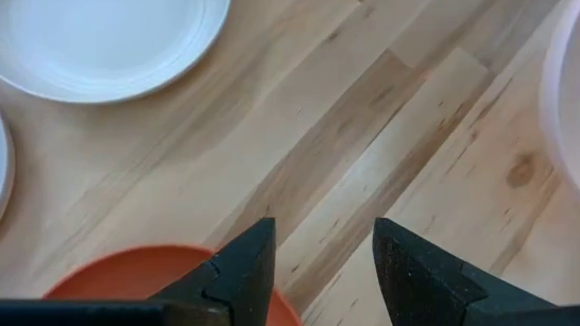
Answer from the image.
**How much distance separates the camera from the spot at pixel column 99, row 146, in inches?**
Close to 10.3 in.

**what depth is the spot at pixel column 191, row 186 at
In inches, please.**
I'd estimate 10.2 in.

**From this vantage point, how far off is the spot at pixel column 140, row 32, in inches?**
I'd estimate 11.1 in.

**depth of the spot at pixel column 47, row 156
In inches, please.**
Somewhere near 10.1 in.

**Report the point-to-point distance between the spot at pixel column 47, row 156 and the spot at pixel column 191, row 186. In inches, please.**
4.3 in or so.

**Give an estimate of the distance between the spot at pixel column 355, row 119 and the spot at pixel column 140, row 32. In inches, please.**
The distance is about 7.4 in.

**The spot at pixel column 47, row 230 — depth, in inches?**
The depth is 9.6 in.

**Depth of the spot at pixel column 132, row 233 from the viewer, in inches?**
I'd estimate 9.8 in.

